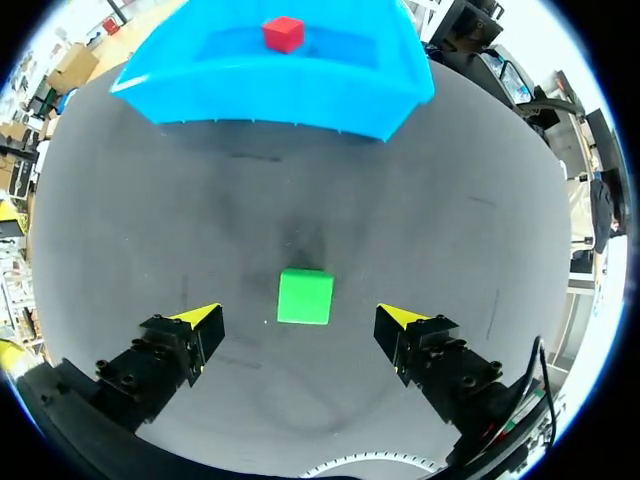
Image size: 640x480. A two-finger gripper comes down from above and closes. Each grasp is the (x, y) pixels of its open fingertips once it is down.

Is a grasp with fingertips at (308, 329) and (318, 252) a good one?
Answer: Yes

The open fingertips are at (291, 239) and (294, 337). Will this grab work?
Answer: Yes

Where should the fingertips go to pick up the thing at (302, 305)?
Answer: [[265, 288], [344, 293]]

